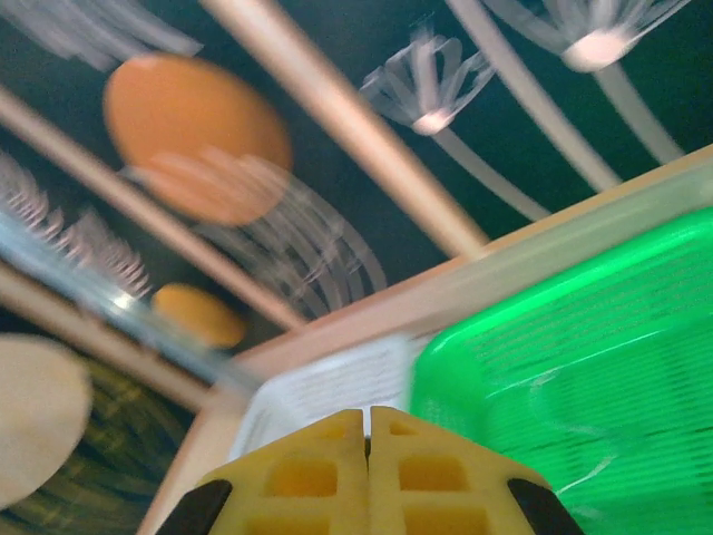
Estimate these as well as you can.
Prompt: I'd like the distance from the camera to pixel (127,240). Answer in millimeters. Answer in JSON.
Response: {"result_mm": 700}

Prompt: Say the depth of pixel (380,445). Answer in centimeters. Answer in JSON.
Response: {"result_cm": 7.3}

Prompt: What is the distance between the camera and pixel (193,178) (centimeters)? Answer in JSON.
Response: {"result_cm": 56.8}

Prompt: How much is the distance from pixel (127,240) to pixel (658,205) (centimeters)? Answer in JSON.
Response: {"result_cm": 71.9}

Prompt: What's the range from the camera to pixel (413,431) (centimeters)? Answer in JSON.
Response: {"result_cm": 7.9}

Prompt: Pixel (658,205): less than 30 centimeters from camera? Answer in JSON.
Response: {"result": false}

